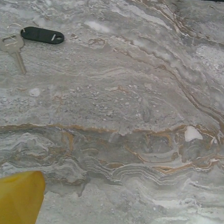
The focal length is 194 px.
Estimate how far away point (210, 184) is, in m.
0.206
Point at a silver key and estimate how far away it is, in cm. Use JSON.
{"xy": [13, 47], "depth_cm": 21.8}
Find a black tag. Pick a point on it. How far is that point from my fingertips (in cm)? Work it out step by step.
Where the fingertips would meet: at (140, 182), depth: about 9.3 cm
Black tag: at (42, 35), depth: about 22.6 cm
Forward = object depth - fingertip depth = 22.6 - 9.3 = 13.3 cm
Right of the fingertips: about -11.4 cm
Down from the fingertips: about -12.2 cm
Total distance = sqrt(forward^2 + right^2 + down^2) = sqrt(13.3^2 + (-11.4)^2 + (-12.2)^2) = 21.3 cm
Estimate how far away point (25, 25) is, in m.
0.232
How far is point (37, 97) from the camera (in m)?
0.205
